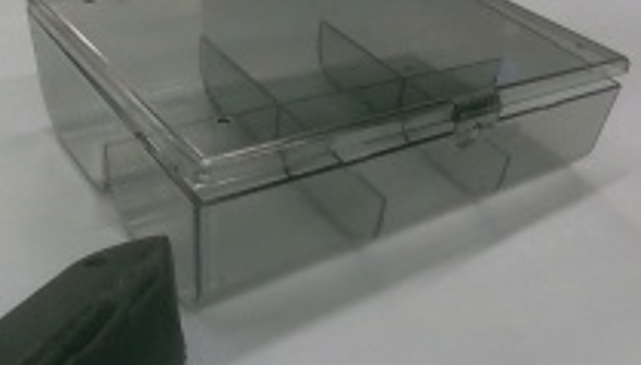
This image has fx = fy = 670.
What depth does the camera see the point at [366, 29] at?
27.4 cm
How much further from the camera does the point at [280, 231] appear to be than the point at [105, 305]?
11.7 cm
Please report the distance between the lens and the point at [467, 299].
21.2 cm
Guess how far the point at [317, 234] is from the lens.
20.3 cm
